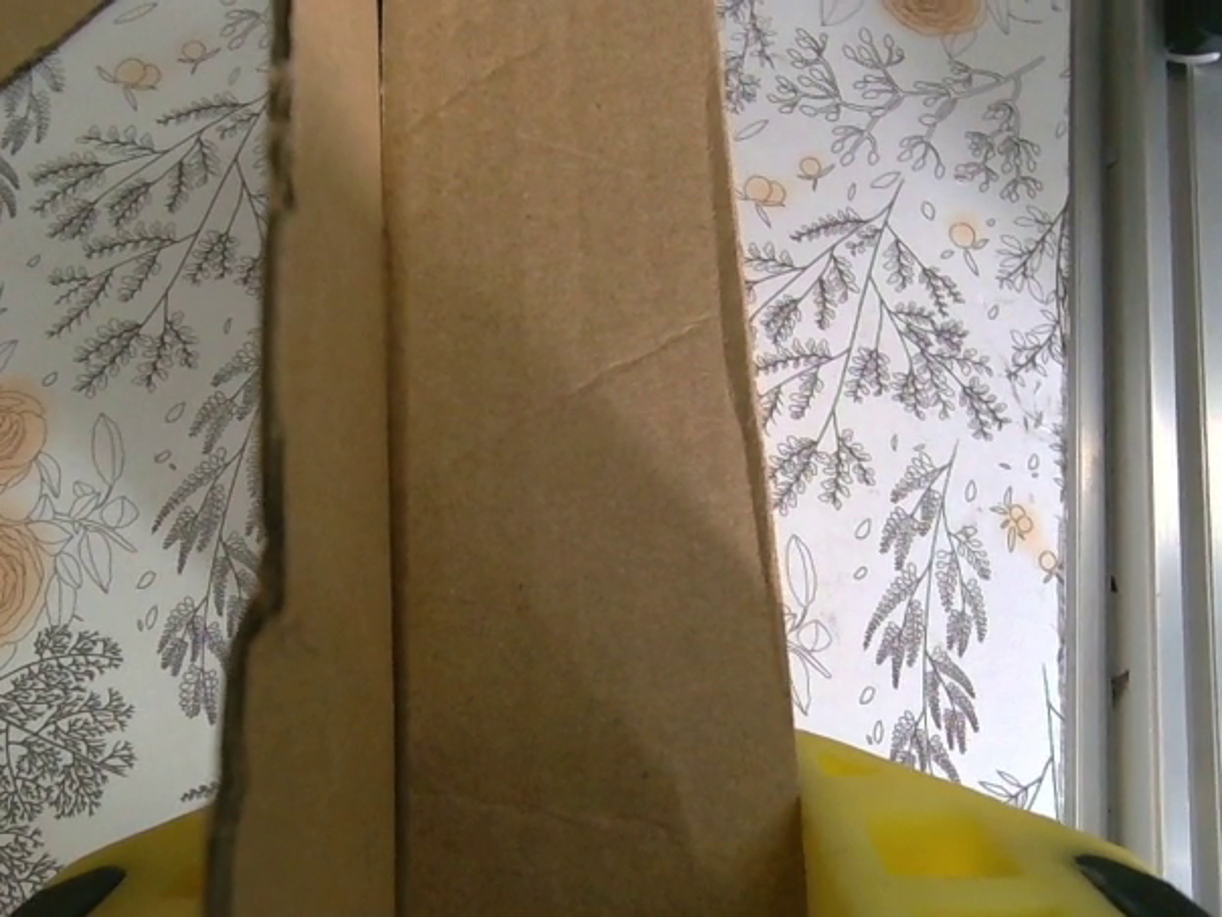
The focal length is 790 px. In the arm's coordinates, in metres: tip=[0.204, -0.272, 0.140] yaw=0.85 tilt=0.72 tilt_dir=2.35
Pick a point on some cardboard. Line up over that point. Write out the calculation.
Cardboard: at (555, 509)
Spot straight below the gripper: (596, 775)
Offset right in the image ≈ -0.005 m
Offset up in the image ≈ 0.026 m
Image right, in the arm's axes = (cos(yaw), sin(yaw)) = (cos(0.85), sin(0.85)) = (0.660, 0.751)
Image up, in the arm's axes = (-sin(yaw), cos(yaw)) = (-0.751, 0.660)
Move = offset right × image right + offset up × image up = -0.005 × (0.660, 0.751) + 0.026 × (-0.751, 0.660) = (-0.023, 0.013) m
New position = tip + move = (0.204, -0.272) + (-0.023, 0.013) = (0.181, -0.259) m
Distance to move = √((-0.023)² + 0.013²) = 0.026 m
Already lined up (within 0.02 m)? 0.026 ≥ 0.02, so no
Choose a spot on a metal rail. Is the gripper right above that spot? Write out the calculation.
Metal rail: at (1142, 405)
Spot straight below the gripper: (596, 775)
Offset right in the image ≈ 0.185 m
Offset up in the image ≈ 0.097 m
Image right, in the arm's axes = (cos(yaw), sin(yaw)) = (cos(0.85), sin(0.85)) = (0.660, 0.751)
Image up, in the arm's axes = (-sin(yaw), cos(yaw)) = (-0.751, 0.660)
Move = offset right × image right + offset up × image up = 0.185 × (0.660, 0.751) + 0.097 × (-0.751, 0.660) = (0.049, 0.203) m
New position = tip + move = (0.204, -0.272) + (0.049, 0.203) = (0.253, -0.069) m
Distance to move = √(0.049² + 0.203²) = 0.209 m
Lined up (within 0.02 m)? 0.209 ≥ 0.02, so no
